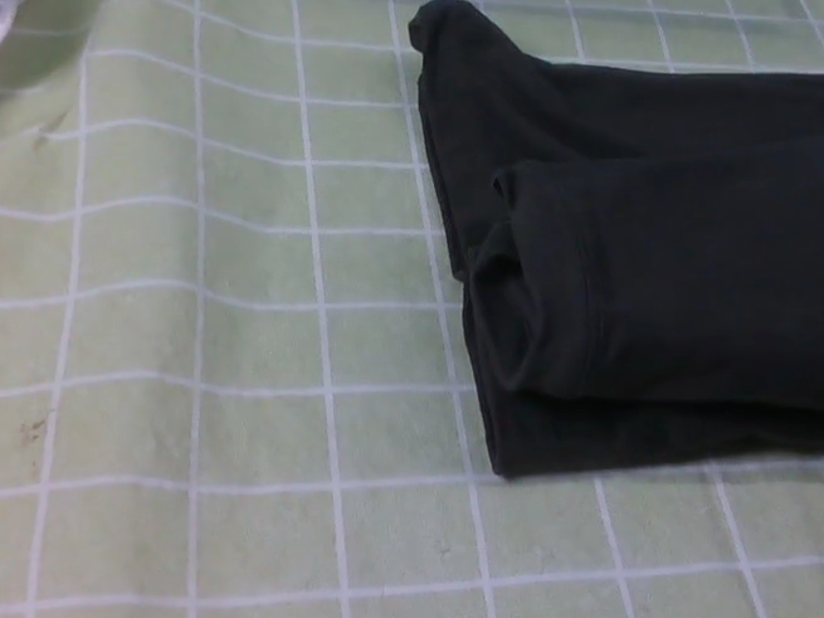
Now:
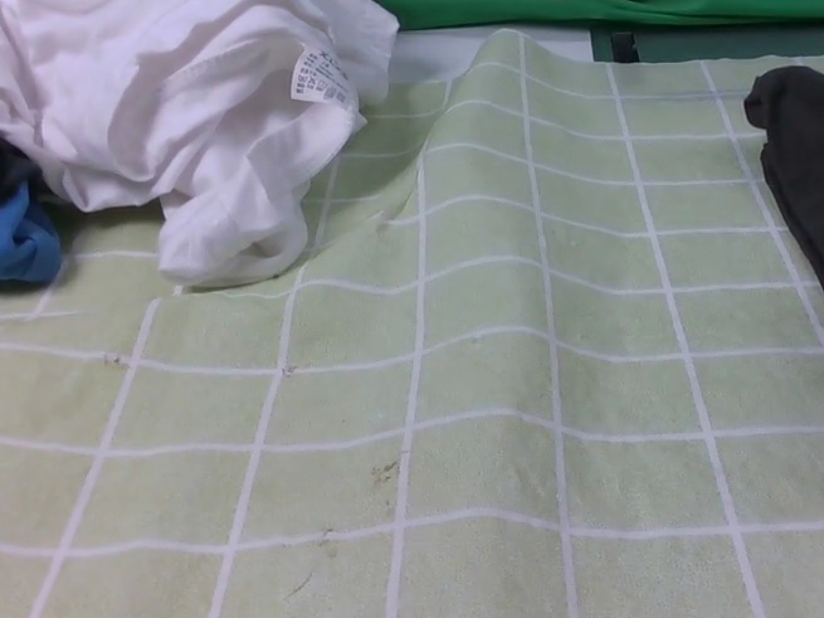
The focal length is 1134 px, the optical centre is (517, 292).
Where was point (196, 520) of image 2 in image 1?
out of view
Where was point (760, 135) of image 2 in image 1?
[419, 57]
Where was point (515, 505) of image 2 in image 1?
[150, 468]
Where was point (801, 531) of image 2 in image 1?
[388, 487]
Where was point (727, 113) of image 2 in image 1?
[396, 22]
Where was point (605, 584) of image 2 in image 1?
[223, 538]
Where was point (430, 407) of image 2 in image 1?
[80, 361]
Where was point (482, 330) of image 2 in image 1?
[133, 281]
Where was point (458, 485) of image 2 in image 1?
[101, 447]
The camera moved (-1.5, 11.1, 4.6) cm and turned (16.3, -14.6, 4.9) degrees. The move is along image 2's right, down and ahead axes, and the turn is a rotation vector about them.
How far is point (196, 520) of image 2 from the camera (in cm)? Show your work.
Match in image 1: out of view, so can't triangulate
Estimated depth ~ 32.1 cm
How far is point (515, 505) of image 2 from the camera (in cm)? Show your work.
Match in image 1: (150, 468)
Lens distortion: small
With the camera's turn undone = (150, 468) rotated by (-16.3, 14.6, -4.9) degrees = (465, 828)
Shift in y = 828 - 505 = 323 px
Pixels from centre = 828 - 292 = 536 px
Depth = (focal length * move down - pixels from centre * move ahead) / shift = (1134 * 11.1 - 536 * 4.6) / 323 = (12587.4 - 2465.6) / 323 = 10121.8 / 323 = 31.3 cm
